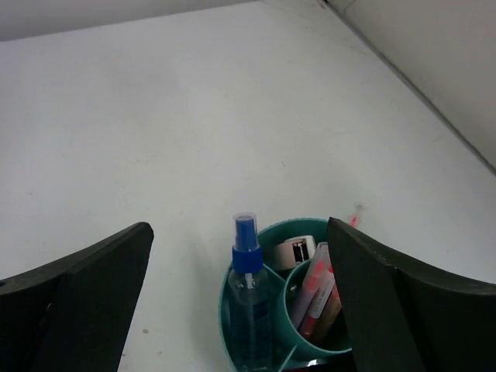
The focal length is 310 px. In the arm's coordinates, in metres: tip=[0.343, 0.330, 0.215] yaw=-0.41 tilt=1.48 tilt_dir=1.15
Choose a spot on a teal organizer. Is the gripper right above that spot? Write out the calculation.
Teal organizer: at (293, 352)
Going straight down, the gripper lands at: (231, 285)
Error right in the picture ≈ 0.043 m
Error up in the picture ≈ -0.042 m
Picture right, in the arm's axes = (cos(yaw), sin(yaw)) = (cos(-0.41), sin(-0.41)) = (0.917, -0.399)
Picture up, in the arm's axes = (-sin(yaw), cos(yaw)) = (0.399, 0.917)
Move = error right × picture right + error up × picture up = 0.043 × (0.917, -0.399) + (-0.042) × (0.399, 0.917) = (0.023, -0.056) m
Target = tip + move = (0.343, 0.330) + (0.023, -0.056) = (0.366, 0.274) m
Distance to move = √(0.023² + (-0.056)²) = 0.061 m
Lined up (within 0.02 m)? 0.061 ≥ 0.02, so no
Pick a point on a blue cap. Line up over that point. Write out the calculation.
Blue cap: at (246, 252)
Going straight down, the gripper lands at: (231, 285)
Error right in the picture ≈ 0.009 m
Error up in the picture ≈ 0.019 m
Picture right, in the arm's axes = (cos(yaw), sin(yaw)) = (cos(-0.41), sin(-0.41)) = (0.917, -0.399)
Picture up, in the arm's axes = (-sin(yaw), cos(yaw)) = (0.399, 0.917)
Move = error right × picture right + error up × picture up = 0.009 × (0.917, -0.399) + 0.019 × (0.399, 0.917) = (0.016, 0.014) m
Target = tip + move = (0.343, 0.330) + (0.016, 0.014) = (0.359, 0.344) m
Distance to move = √(0.016² + 0.014²) = 0.021 m
Lined up before the move (within 0.02 m)? 0.021 ≥ 0.02, so no
